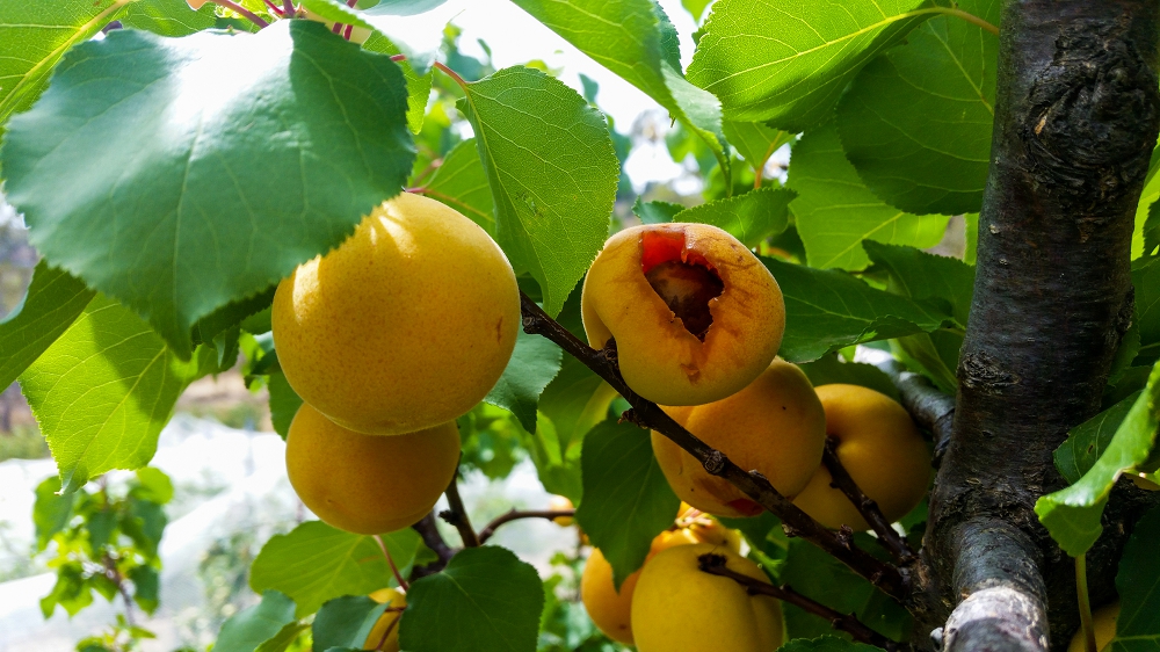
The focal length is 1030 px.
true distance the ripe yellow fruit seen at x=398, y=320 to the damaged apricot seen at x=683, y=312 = 7.2 cm
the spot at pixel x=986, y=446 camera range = 23.3 cm
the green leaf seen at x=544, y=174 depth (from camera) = 23.6 cm
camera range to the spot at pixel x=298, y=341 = 20.8 cm
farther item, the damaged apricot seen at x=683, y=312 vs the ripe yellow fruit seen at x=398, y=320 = the damaged apricot
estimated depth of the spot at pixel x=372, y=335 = 20.4 cm
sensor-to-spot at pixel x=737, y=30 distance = 25.5 cm
